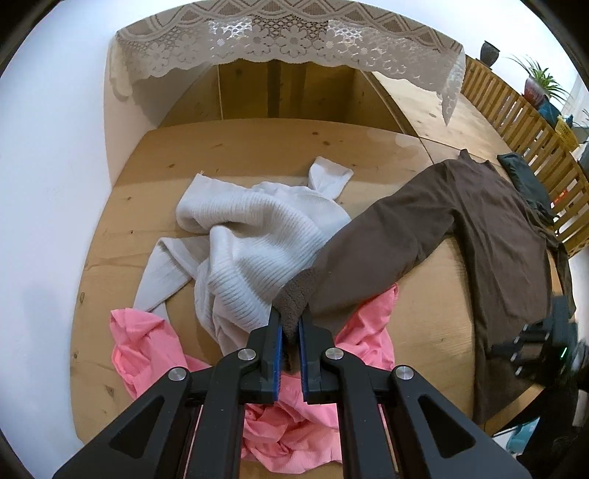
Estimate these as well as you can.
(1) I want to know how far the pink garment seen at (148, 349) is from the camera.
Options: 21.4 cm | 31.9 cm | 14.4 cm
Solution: 21.4 cm
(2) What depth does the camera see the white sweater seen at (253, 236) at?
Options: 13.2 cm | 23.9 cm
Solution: 23.9 cm
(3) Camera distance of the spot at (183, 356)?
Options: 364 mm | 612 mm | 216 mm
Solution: 216 mm
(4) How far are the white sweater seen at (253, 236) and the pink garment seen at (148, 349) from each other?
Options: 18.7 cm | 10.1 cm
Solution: 18.7 cm
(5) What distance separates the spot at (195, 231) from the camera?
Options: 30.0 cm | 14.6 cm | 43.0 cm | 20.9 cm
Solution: 30.0 cm
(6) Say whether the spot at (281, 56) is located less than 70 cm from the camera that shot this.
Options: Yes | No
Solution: Yes
